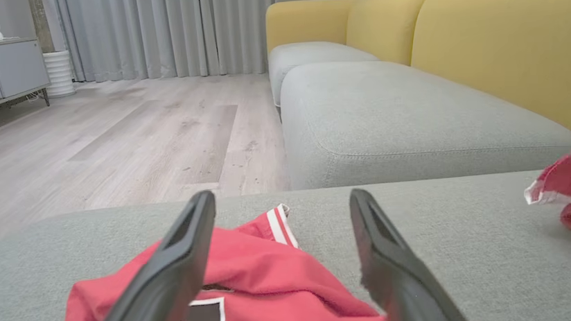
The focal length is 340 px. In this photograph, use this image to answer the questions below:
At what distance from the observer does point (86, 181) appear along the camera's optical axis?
1.299 meters

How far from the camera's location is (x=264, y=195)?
0.408 metres

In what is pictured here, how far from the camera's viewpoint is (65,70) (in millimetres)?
2761

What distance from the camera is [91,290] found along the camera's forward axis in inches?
7.79

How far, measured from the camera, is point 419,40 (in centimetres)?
149.7

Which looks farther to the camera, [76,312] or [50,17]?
[50,17]

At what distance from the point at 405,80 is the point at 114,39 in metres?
3.244

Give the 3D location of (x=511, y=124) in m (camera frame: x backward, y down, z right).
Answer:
(-0.676, -0.071, 0.449)

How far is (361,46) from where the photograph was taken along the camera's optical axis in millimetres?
2256

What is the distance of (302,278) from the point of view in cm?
19.0

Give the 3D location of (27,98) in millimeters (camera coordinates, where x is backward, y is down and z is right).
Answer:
(-2720, -513, -2117)

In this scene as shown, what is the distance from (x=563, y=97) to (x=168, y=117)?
6.289ft

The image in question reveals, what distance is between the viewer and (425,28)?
1.444 metres

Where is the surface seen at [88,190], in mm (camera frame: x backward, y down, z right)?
(-1232, 111, -729)

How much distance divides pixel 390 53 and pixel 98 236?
1696mm

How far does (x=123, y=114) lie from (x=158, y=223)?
2.104m

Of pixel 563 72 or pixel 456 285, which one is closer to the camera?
pixel 456 285

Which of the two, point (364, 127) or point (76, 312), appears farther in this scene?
point (364, 127)

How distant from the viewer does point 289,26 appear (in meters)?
2.792

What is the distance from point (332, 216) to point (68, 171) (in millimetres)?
1419

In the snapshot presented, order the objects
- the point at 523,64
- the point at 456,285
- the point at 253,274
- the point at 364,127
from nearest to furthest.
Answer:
the point at 253,274, the point at 456,285, the point at 364,127, the point at 523,64

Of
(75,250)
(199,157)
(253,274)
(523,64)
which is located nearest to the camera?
(253,274)

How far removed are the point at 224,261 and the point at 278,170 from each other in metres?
1.123
